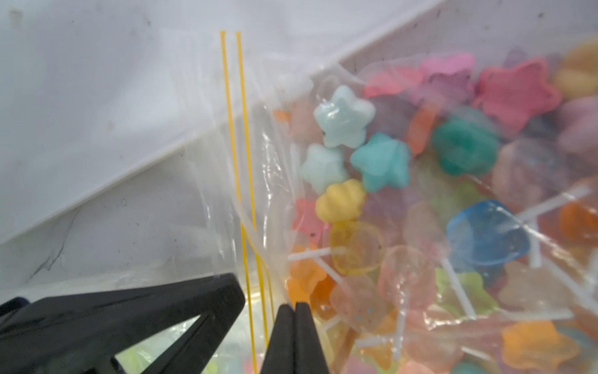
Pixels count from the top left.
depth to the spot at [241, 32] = 114 mm
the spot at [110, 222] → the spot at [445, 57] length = 207 mm
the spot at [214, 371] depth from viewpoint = 141 mm
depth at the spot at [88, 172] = 145 mm
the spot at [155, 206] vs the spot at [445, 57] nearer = the spot at [445, 57]
